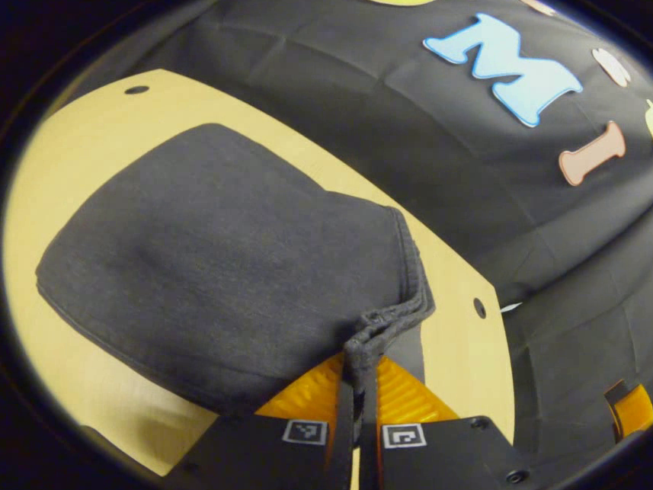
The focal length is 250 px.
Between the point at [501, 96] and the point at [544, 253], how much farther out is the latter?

approx. 217 mm

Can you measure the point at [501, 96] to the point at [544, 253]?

approx. 541 mm

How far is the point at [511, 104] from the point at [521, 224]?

approx. 385 mm

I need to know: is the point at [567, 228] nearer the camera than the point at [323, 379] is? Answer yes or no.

no

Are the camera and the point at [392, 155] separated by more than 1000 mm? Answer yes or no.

no

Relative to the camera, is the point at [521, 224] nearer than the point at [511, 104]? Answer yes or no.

no

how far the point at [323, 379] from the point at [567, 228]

approx. 804 mm

